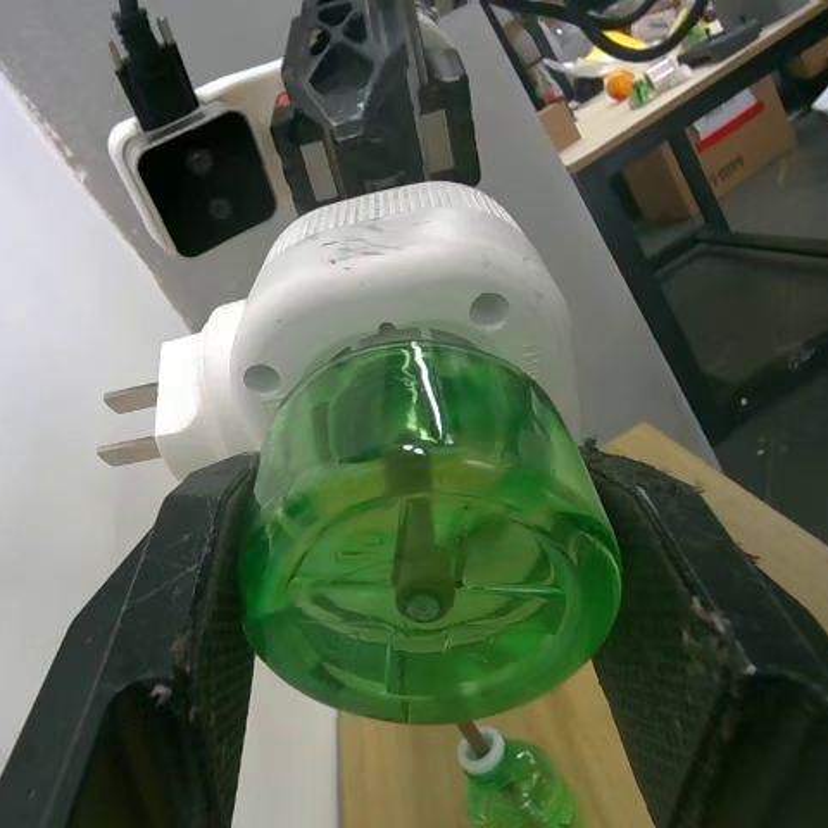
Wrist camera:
- How far from the camera would you say the translucent green bottle @ (432,578) is?
- 7.4 centimeters
- I'm curious how wide the translucent green bottle @ (432,578) is.
- 3.9 centimeters
- If I'm looking through this camera, how far away is the small white cap @ (473,766)?
- 27.3 centimeters
- Not the pixel distance, the real one: how far is the small white cap @ (473,766) from the translucent green bottle @ (432,578)?
- 23.9 centimeters
